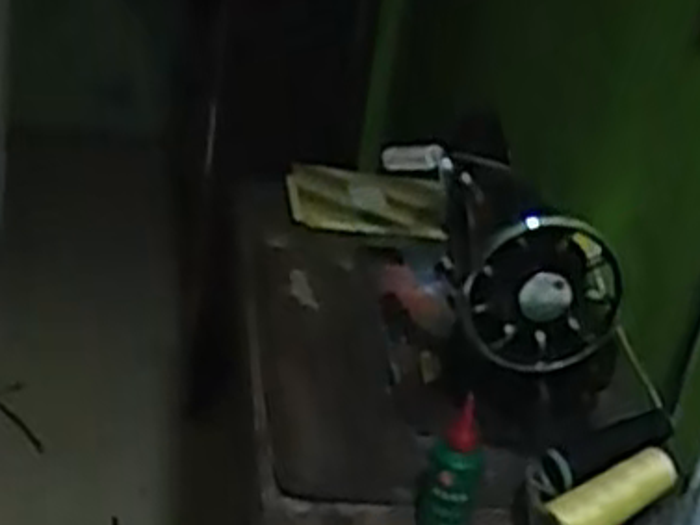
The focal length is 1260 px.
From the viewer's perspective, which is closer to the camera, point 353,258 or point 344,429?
point 344,429

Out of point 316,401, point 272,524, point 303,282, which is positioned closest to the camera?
point 272,524

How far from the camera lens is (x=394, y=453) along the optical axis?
102.8 cm

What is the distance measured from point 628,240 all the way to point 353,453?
45.5 centimetres

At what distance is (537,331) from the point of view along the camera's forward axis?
1002 mm

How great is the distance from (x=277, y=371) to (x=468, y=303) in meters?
0.248

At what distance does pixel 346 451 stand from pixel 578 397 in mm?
201

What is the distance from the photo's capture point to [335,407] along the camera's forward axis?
3.478ft

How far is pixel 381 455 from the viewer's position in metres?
1.033

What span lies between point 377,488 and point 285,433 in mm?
90

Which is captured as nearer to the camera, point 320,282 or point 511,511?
point 511,511

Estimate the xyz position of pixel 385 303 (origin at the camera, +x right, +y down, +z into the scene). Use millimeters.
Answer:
(36, 42, 1291)

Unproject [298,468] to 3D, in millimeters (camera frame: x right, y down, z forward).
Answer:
(-42, 166, 1017)

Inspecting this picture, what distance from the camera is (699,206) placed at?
1.186 meters

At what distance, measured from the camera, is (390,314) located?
1.287 m

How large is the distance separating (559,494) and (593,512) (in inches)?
1.21

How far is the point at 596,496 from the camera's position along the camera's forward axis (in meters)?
0.933

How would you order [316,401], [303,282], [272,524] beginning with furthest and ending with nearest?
1. [303,282]
2. [316,401]
3. [272,524]

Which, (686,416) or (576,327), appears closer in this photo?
(576,327)

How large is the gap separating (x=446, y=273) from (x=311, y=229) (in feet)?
0.601

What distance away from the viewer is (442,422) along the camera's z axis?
104.9cm

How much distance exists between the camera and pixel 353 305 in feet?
4.206

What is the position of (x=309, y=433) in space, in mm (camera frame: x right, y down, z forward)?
(-34, 141, 1041)
